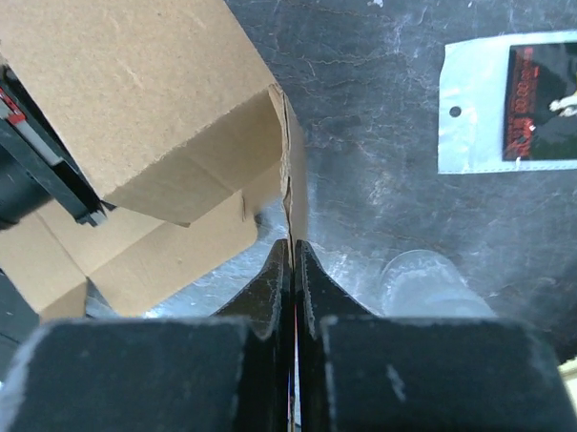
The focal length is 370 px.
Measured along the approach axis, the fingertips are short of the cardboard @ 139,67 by 3.9 cm.
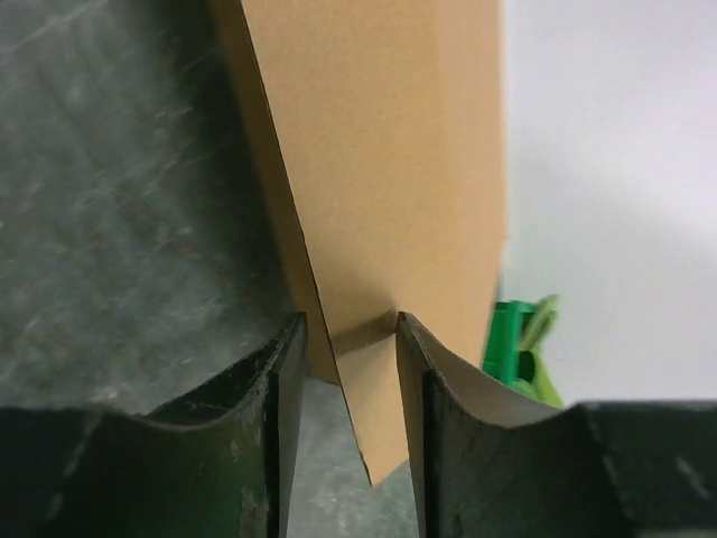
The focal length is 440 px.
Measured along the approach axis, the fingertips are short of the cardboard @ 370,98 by 4.6 cm.
